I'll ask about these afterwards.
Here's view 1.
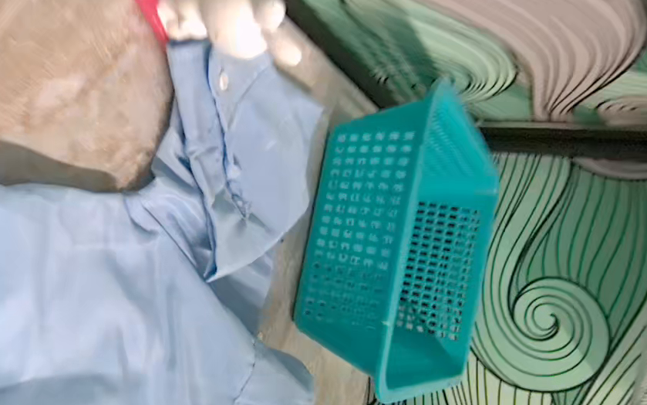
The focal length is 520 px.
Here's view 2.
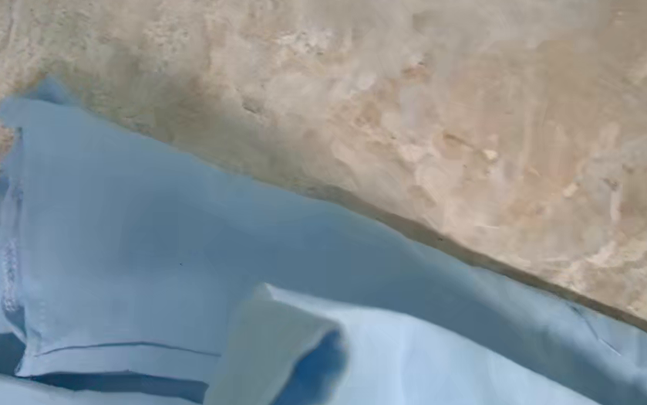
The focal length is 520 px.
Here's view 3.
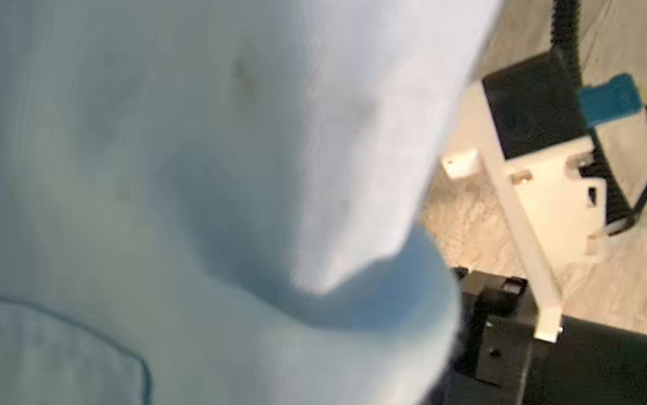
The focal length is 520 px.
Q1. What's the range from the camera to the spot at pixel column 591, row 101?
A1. 20.7 cm.

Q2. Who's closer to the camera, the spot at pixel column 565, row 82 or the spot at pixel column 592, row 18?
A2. The spot at pixel column 565, row 82.

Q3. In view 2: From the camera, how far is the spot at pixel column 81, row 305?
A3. 19.9 cm.

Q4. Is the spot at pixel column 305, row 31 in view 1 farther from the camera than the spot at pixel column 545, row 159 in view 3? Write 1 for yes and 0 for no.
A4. 1

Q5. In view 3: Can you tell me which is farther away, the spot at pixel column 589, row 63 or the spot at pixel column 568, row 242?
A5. The spot at pixel column 589, row 63.

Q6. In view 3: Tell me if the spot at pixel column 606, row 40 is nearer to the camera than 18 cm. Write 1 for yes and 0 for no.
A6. 0

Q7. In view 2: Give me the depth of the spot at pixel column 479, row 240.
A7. 31.4 cm.

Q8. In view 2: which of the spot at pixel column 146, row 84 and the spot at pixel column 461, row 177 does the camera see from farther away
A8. The spot at pixel column 461, row 177.

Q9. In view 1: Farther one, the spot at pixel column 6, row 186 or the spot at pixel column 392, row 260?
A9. The spot at pixel column 392, row 260.

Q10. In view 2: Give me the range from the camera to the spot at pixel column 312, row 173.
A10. 28.0 cm.

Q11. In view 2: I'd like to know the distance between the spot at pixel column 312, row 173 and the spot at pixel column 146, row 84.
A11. 9.6 cm.

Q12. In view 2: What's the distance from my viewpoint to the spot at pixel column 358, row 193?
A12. 28.9 cm.

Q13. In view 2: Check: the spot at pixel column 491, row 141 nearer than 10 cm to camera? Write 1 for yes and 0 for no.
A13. 0

